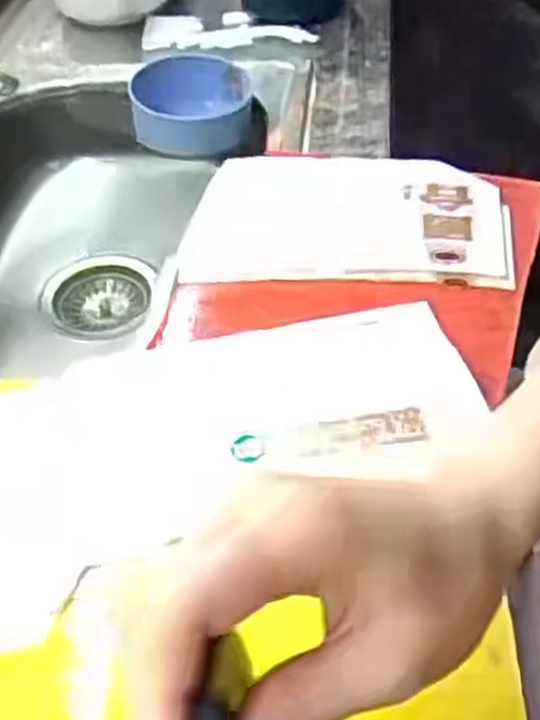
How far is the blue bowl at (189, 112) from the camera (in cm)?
76.1
